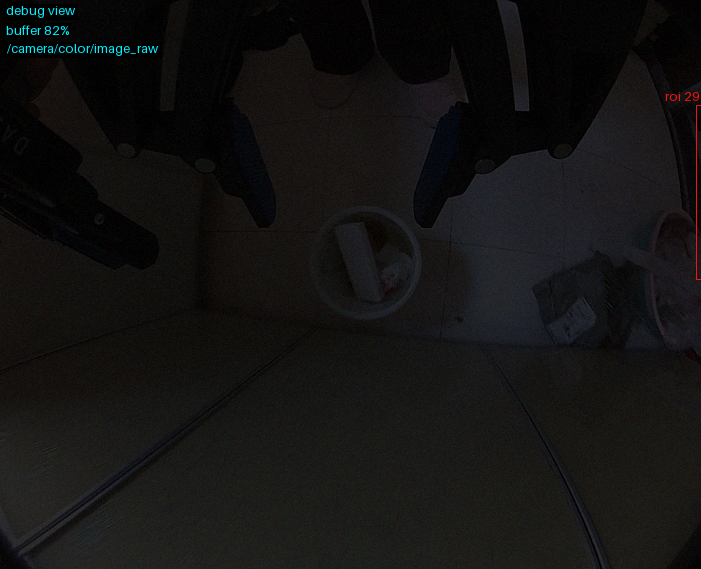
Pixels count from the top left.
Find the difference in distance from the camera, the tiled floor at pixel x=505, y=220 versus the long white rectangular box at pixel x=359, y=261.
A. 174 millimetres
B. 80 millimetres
B

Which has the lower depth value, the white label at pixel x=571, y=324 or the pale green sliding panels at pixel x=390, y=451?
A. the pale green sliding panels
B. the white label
A

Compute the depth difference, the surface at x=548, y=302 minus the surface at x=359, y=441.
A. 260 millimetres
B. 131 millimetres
A

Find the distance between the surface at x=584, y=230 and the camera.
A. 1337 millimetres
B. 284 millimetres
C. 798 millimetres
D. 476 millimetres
D

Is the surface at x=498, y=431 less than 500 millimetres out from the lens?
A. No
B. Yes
B

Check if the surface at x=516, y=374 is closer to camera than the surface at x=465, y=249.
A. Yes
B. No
A

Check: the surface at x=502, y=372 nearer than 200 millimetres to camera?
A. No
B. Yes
A

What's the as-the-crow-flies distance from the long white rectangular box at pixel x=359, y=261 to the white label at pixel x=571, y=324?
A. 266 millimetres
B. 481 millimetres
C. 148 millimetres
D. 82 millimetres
B

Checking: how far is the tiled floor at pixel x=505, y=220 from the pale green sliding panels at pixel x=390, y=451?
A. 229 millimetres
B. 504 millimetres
B

